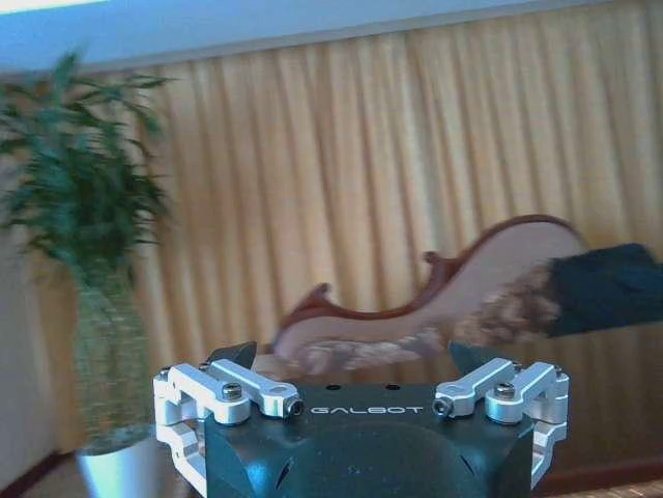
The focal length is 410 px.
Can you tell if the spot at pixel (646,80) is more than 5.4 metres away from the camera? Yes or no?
No
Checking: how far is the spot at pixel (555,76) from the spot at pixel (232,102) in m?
2.08 metres
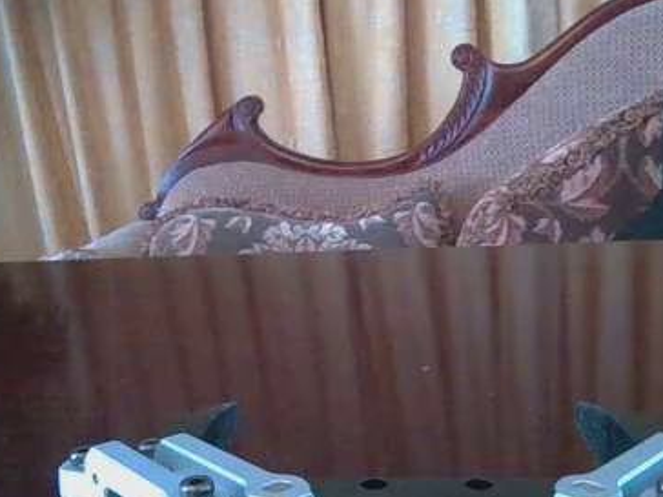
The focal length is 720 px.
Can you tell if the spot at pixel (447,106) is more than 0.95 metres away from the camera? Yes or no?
Yes
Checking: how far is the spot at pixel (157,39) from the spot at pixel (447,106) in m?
1.00 metres
